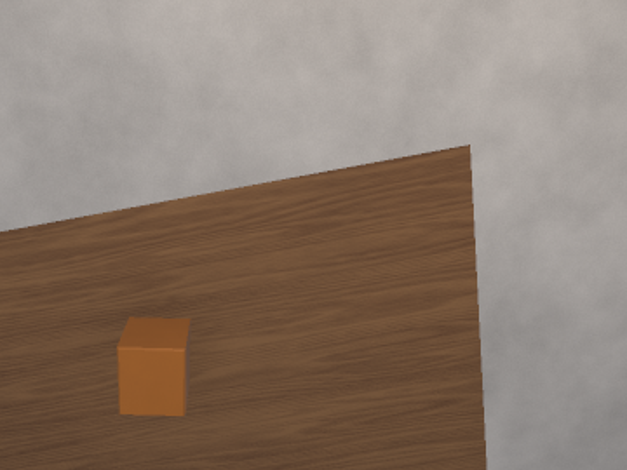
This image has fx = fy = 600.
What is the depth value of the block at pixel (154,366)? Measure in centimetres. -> 29.3 centimetres
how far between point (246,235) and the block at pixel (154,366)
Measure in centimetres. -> 8.6 centimetres
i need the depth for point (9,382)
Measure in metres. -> 0.328 metres
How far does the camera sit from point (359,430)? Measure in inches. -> 14.4 inches
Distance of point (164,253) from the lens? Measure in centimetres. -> 32.2 centimetres
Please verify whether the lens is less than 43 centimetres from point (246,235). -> yes
